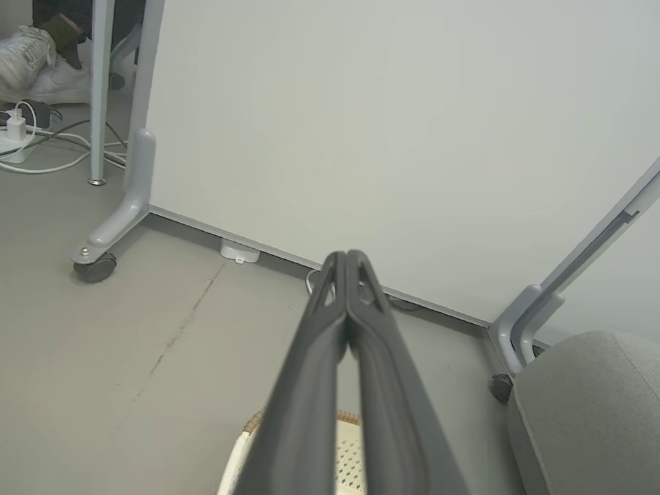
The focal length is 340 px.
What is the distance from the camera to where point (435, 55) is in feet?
1.84

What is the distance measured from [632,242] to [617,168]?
0.709ft

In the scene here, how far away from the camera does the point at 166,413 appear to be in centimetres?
53.8

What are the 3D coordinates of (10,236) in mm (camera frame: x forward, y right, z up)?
(679, -625, 21)

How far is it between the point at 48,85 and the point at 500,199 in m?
1.36

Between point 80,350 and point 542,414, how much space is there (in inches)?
31.63

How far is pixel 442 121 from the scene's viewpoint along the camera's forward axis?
2.040 ft

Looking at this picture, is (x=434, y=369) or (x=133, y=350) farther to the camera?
(x=434, y=369)

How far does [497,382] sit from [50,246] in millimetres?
1037

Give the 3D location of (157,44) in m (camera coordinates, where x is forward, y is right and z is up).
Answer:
(0.594, -0.304, 0.359)

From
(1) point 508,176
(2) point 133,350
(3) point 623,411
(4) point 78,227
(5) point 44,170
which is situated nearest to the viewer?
(3) point 623,411

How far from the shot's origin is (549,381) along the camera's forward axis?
603 millimetres

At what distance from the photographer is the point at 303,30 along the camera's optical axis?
0.56m

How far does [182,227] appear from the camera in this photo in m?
0.88

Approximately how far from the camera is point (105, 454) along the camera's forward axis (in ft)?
1.55

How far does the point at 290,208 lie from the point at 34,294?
484 millimetres

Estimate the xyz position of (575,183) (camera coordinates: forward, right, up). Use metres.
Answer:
(0.667, 0.522, 0.135)

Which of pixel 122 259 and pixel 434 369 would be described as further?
pixel 434 369

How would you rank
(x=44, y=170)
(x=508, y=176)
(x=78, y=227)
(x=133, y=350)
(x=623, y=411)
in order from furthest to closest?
(x=44, y=170), (x=78, y=227), (x=508, y=176), (x=133, y=350), (x=623, y=411)

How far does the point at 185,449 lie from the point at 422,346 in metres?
0.57

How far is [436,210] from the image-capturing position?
729 millimetres

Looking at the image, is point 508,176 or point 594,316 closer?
point 508,176

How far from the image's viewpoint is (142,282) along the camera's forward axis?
2.319 ft
